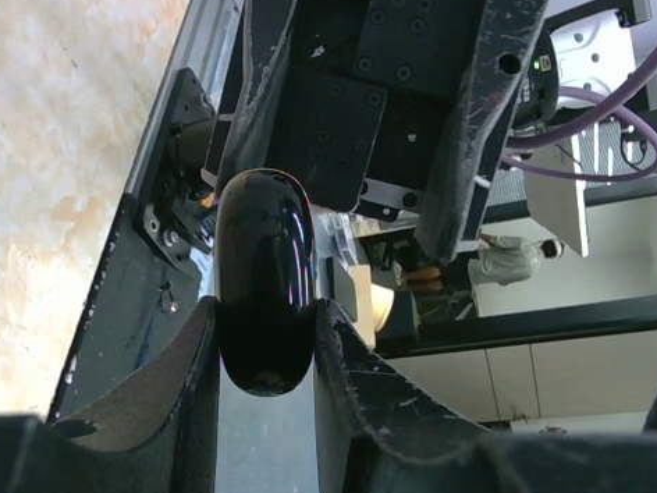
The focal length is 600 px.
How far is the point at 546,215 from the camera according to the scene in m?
1.213

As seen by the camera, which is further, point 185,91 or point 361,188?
point 185,91

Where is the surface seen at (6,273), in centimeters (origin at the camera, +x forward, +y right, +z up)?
(30.6, -17.2, -1.5)

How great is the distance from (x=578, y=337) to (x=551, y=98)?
4407mm

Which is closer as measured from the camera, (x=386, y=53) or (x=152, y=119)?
(x=386, y=53)

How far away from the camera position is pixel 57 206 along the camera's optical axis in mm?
355

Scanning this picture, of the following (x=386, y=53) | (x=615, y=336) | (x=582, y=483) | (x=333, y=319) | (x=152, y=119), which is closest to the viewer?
(x=582, y=483)

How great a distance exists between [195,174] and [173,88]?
0.099 meters

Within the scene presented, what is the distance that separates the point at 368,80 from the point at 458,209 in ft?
0.281

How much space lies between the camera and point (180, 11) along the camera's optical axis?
0.579 m

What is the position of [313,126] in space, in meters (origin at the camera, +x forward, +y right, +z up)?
(0.229, -0.006, 0.046)

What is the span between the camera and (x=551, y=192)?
3.839 feet

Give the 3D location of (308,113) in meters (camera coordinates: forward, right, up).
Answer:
(0.228, -0.008, 0.051)

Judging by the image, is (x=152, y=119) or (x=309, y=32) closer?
(x=309, y=32)

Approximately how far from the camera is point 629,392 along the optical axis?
173.07 inches

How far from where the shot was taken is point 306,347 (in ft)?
0.451

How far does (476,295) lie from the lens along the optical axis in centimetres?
458.7

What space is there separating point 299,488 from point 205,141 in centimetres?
40.0

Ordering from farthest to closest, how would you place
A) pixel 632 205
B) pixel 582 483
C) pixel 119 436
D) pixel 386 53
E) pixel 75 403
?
pixel 632 205, pixel 75 403, pixel 386 53, pixel 119 436, pixel 582 483

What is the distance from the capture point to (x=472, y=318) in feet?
14.726

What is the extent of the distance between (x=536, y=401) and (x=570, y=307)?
718mm

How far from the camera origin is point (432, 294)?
4877 mm

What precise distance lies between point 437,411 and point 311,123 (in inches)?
6.28
